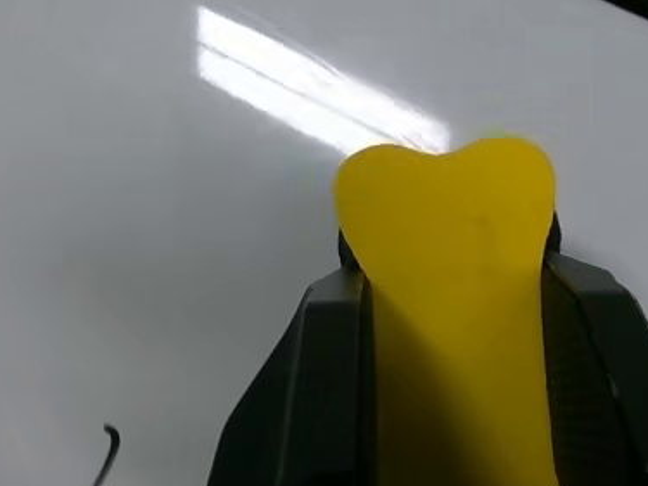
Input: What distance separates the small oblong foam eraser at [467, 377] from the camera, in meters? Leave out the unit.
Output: 0.090
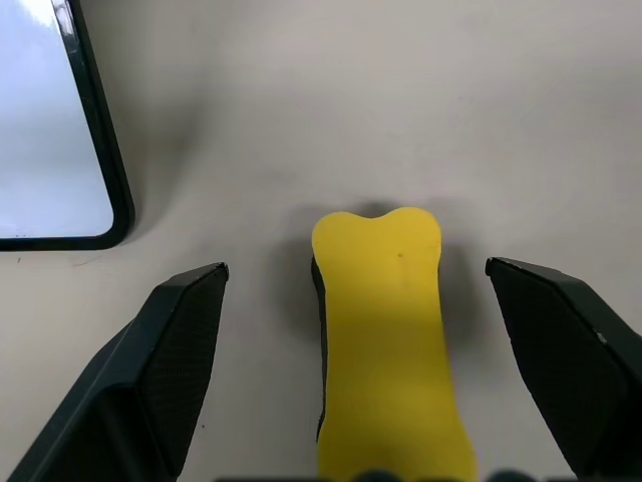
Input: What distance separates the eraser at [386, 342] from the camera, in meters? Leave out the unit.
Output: 0.093
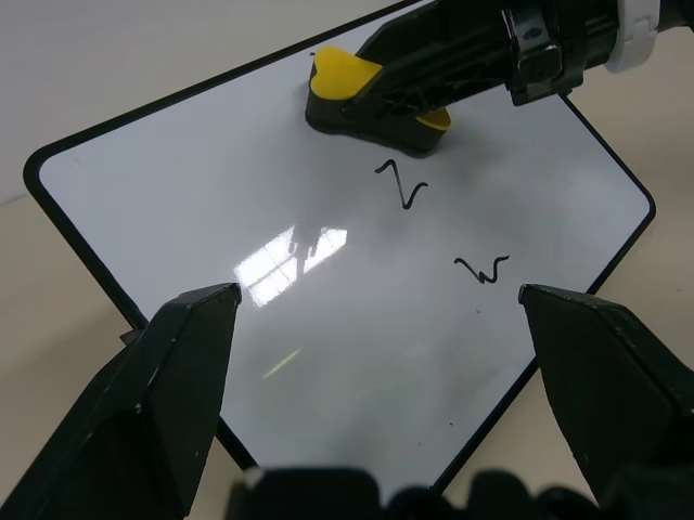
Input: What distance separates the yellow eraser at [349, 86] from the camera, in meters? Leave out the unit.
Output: 0.185
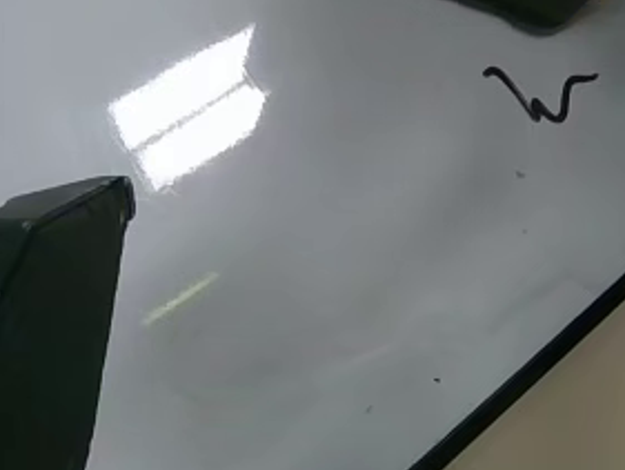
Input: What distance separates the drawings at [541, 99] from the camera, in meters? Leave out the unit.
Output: 0.199
